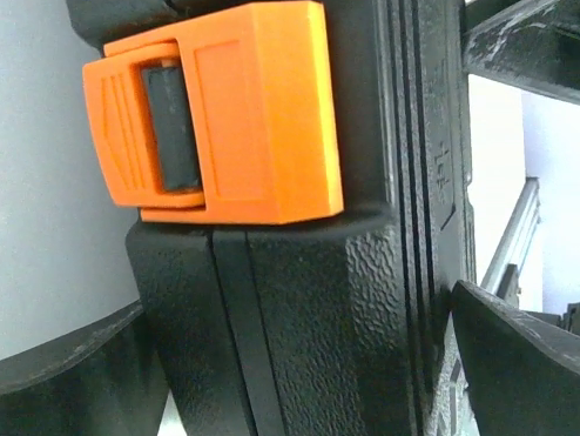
[request] I'm trying to tell which is farther from the camera, the surface at [120, 321] or the surface at [357, 38].
[reply] The surface at [120, 321]
[request] I'm trying to tell which is farther from the camera, the surface at [430, 428] or the orange latch at pixel [236, 113].
[reply] The surface at [430, 428]
[request] Next, the distance between the orange latch at pixel [236, 113] and the surface at [398, 395].
[reply] 7.0 cm
[request] From where this photo was taken, how far away is the surface at [398, 395]?
[reply] 10.0 cm
[request] camera to the surface at [420, 346] distance pls
[reply] 10.8 cm
[request] What's the z-distance of the surface at [14, 221] from the camera?
[reply] 11.6 cm
[request] Please give distance of the surface at [430, 428] from the surface at [120, 321].
[reply] 8.4 cm
